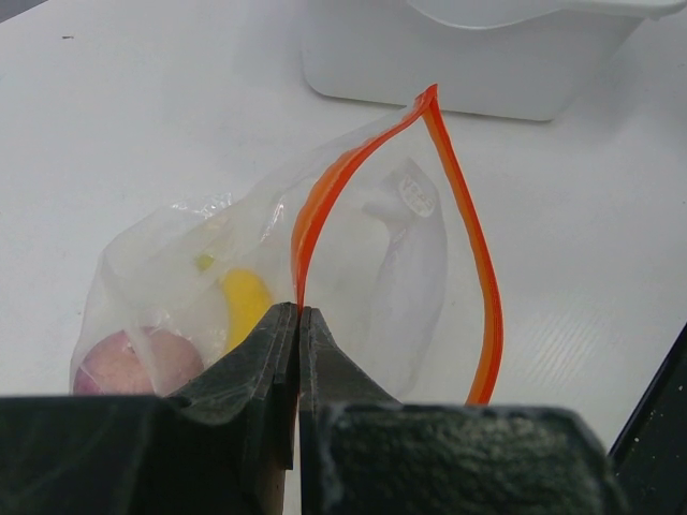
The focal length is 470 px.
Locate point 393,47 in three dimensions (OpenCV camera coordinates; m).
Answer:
(0.041, -0.173, 0.388)

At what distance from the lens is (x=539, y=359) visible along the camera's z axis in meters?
0.355

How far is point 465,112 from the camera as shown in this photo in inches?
17.96

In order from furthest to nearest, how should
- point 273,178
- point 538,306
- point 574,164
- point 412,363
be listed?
point 574,164
point 273,178
point 538,306
point 412,363

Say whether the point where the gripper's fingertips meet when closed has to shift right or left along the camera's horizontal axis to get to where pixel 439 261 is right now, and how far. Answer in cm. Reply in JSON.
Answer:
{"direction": "right", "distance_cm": 9.4}

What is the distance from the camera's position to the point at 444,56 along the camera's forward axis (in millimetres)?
390

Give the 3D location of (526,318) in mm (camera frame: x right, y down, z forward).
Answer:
(142, 47, 371)

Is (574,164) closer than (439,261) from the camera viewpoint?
No

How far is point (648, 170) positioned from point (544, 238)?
142 mm

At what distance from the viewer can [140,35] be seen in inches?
19.25

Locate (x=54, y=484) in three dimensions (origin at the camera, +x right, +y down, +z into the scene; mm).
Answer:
(-19, 15, 29)

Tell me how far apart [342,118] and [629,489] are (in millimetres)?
372

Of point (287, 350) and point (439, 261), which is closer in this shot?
point (287, 350)

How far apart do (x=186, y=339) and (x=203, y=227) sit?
9.5 centimetres

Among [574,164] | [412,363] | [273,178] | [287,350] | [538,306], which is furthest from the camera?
[574,164]

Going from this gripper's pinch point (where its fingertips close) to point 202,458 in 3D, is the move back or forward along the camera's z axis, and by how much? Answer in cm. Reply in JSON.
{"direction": "back", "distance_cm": 10.2}

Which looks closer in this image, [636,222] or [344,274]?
[344,274]

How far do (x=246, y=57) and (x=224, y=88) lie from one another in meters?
0.050

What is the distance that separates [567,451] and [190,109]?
47.2 cm

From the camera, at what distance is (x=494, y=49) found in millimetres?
380

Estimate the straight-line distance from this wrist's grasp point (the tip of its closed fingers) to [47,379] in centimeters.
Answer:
26.6

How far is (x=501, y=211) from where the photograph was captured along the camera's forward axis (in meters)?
0.417

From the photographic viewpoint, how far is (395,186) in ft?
1.413

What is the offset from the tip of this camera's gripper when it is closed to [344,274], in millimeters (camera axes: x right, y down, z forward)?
(14, -4, 239)

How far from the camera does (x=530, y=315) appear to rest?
37.2cm

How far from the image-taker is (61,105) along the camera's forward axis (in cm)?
43.5

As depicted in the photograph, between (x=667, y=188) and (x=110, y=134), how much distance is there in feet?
1.706
